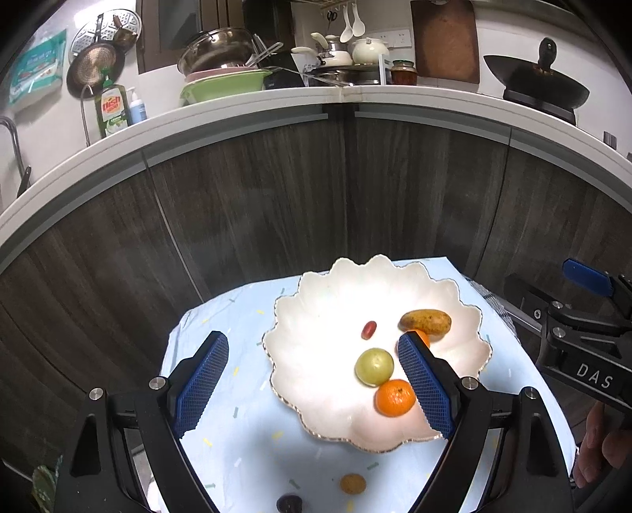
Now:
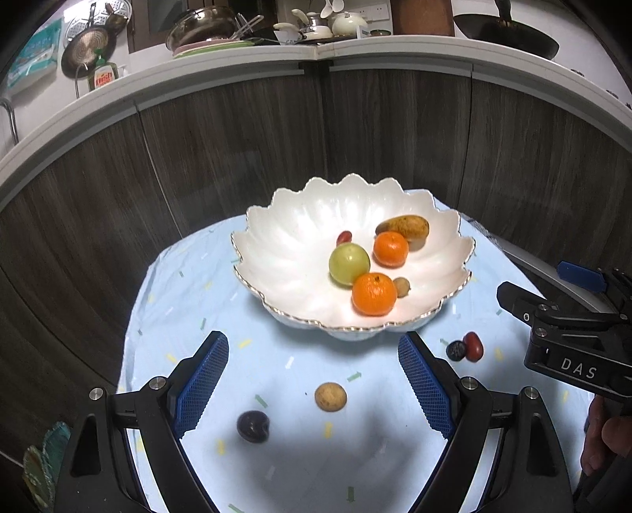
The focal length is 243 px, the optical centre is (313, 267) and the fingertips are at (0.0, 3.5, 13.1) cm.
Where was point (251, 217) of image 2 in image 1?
[279, 308]
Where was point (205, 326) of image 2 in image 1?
[238, 415]
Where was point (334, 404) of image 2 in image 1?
[356, 490]
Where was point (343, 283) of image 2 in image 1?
[367, 384]
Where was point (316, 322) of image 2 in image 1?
[344, 439]
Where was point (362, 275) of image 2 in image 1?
[386, 383]
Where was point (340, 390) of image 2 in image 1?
[361, 480]
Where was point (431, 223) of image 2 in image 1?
[454, 318]
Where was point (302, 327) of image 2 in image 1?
[334, 440]
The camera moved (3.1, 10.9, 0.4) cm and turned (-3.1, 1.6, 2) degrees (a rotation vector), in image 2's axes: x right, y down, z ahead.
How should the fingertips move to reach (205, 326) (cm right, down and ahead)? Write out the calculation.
Same point in image 1: (238, 415)
Lens distortion: too large to triangulate
Depth by eye ≈ 26.5 cm
Right of the camera ≈ -12.9 cm
Down from the camera ≈ 7.0 cm
Offset = (right, down, depth) - fingertips = (-12.9, 7.0, 26.5) - (0.0, 3.5, 13.1) = (-12.9, 3.5, 13.4) cm
If I closed now, would that point be between the fingertips? no
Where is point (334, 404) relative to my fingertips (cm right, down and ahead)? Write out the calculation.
Same point in image 1: (356, 490)
Lens distortion: too large to triangulate
Depth by eye ≈ 17.8 cm
Right of the camera ≈ 1.8 cm
Down from the camera ≈ 11.3 cm
Offset = (right, down, depth) - fingertips = (1.8, 11.3, 17.8) - (0.0, 3.5, 13.1) = (1.8, 7.8, 4.7) cm
If I closed now, would that point be between the fingertips? no
